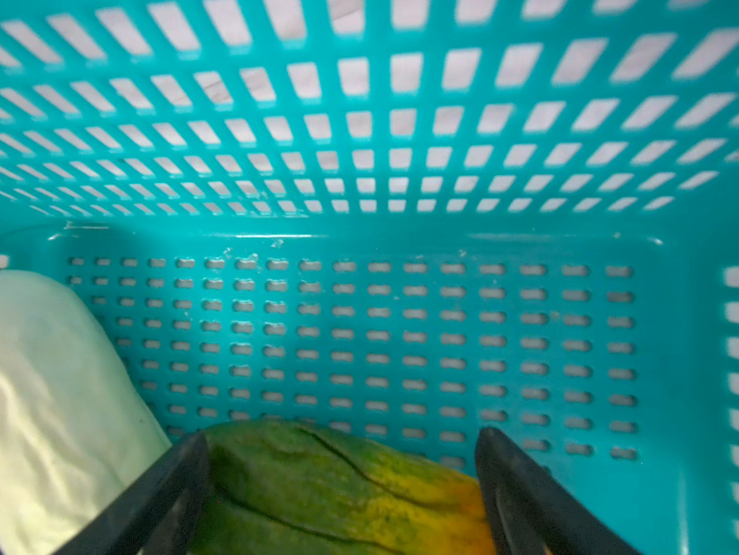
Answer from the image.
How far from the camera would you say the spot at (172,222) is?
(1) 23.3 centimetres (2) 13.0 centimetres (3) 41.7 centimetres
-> (2)
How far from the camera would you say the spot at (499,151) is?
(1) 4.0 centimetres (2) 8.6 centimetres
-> (2)
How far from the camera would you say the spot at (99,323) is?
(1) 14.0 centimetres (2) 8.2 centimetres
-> (1)
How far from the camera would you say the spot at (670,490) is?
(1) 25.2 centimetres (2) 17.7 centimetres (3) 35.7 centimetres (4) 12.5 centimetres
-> (4)
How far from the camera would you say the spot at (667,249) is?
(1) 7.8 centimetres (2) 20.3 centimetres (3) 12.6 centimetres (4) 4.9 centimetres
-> (3)
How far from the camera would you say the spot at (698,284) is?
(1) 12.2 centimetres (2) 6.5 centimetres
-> (1)
